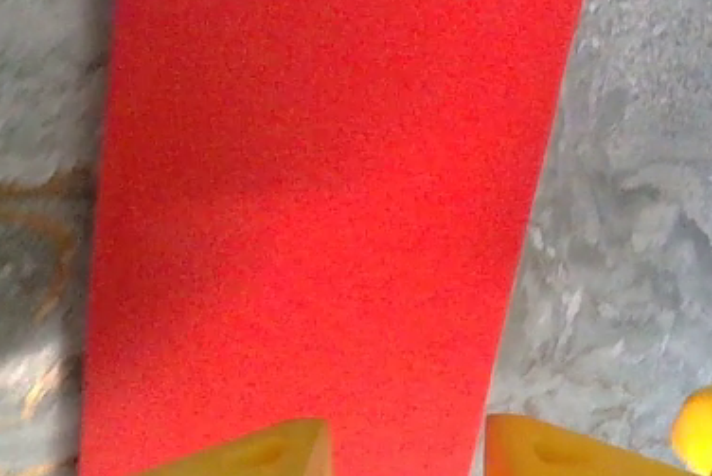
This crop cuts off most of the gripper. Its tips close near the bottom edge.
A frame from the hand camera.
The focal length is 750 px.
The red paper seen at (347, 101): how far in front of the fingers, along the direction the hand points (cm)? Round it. About 4 cm
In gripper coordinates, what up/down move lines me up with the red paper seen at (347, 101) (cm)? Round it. 3 cm up
